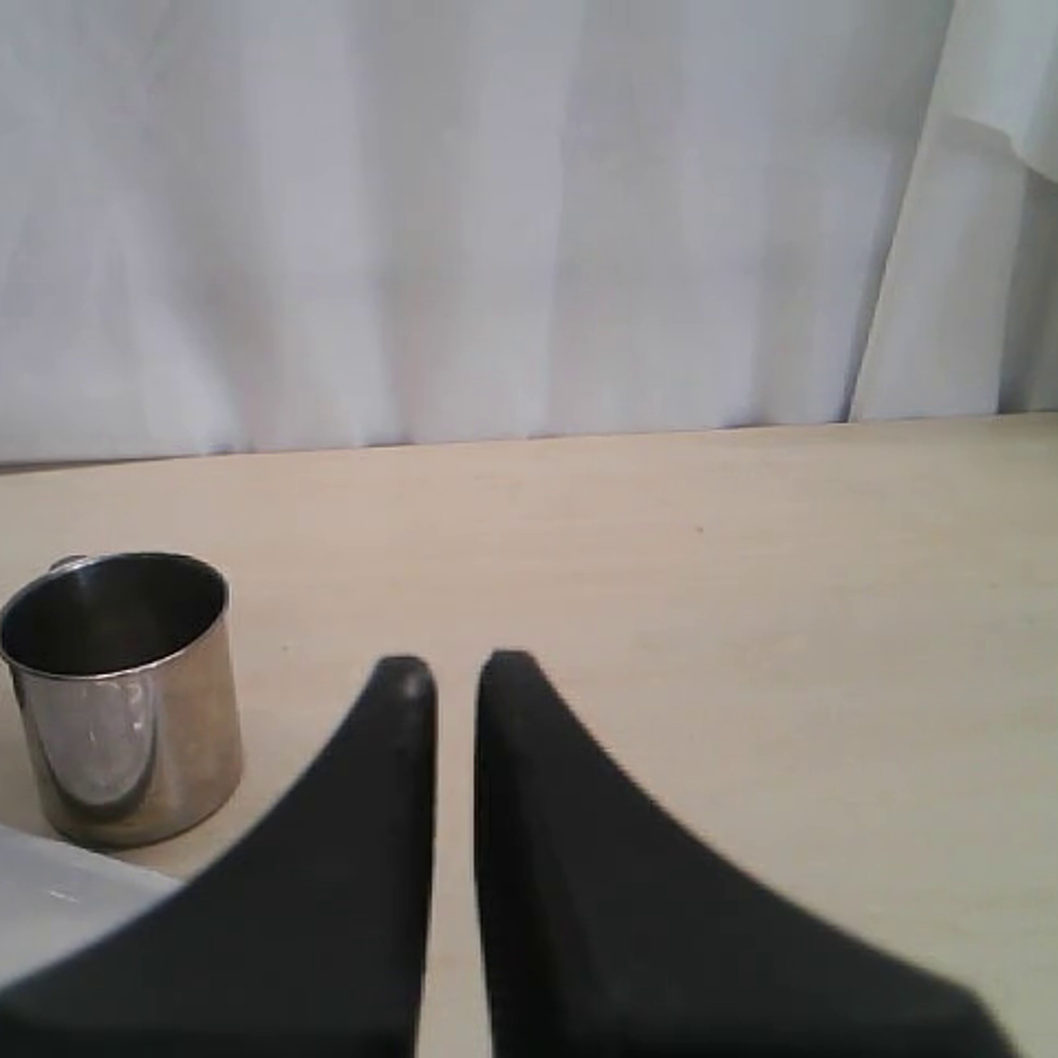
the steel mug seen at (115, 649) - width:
3 inches.
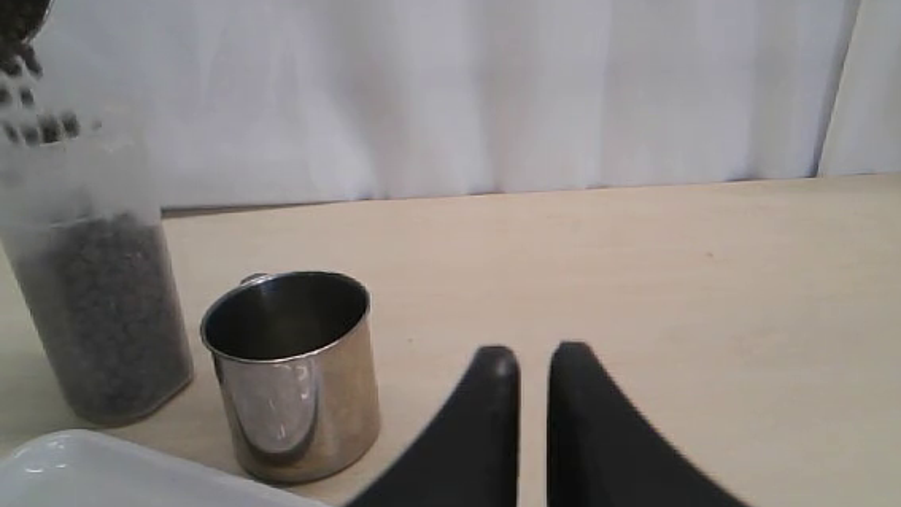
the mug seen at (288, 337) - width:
3 inches.
